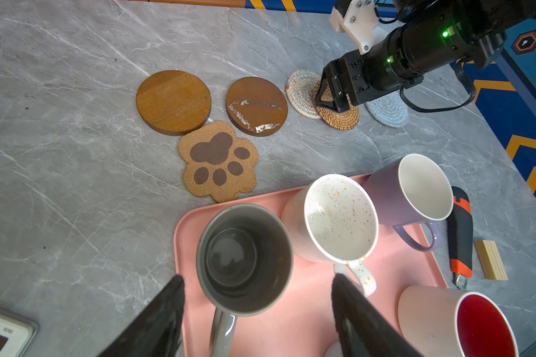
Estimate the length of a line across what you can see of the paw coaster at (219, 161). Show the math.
Actual span ≈ 11.1 cm
Edges: (185, 169), (257, 153)
Span in the image = √((257 − 185)² + (169 − 153)²) = 74 px
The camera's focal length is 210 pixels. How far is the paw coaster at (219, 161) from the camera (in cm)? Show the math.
Distance from the camera = focal length × actual span ÷ span in the image = 210 × 11.1 ÷ 74 = 31.5 cm
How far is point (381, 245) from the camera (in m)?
0.33
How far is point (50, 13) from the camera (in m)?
0.34
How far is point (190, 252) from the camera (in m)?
0.26
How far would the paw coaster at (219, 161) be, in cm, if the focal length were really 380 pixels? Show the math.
Distance from the camera = focal length × actual span ÷ span in the image = 380 × 11.1 ÷ 74 = 57.0 cm
